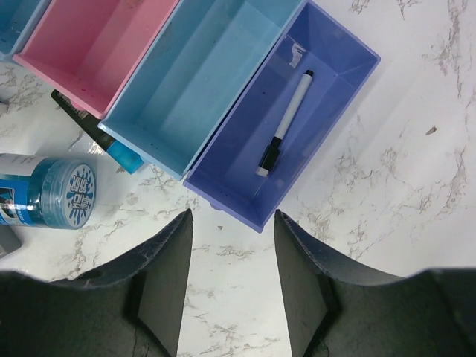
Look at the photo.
Operator: Pushed sideways the long way to the frame's border, which border does the purple-blue bin at (314, 44) hit, right or left?
(A) left
(B) right
Robot: A
Operator: Say the blue cap at (126, 158) is blown leftward. Does it drift toward the edge or the middle of the image?
(A) the middle
(B) the edge
Robot: B
